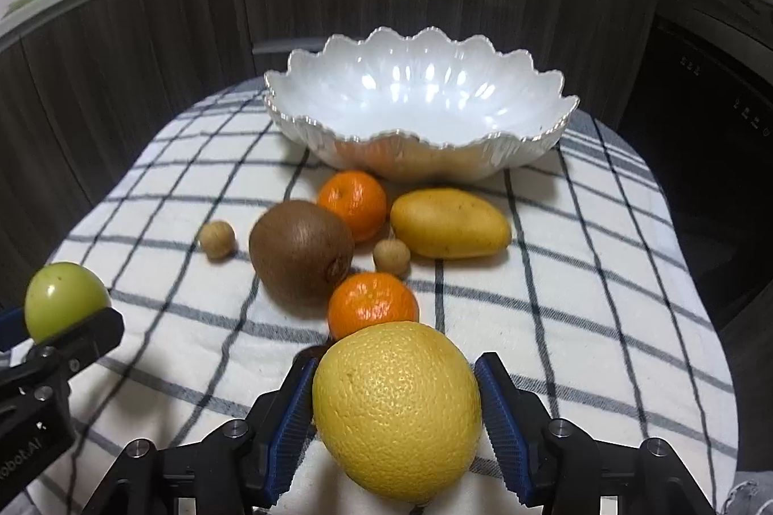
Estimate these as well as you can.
Operator: With y pointing up, when moving the mouse from the lemon to the mango, is the vertical offset negative or positive?
Robot: positive
Operator: In image coordinates where y increases downward, which object has the smaller y value: the lemon or the mango?
Robot: the mango
Operator: To get the mango sharp after focusing on the lemon, would the focus have to move closer in?
Robot: no
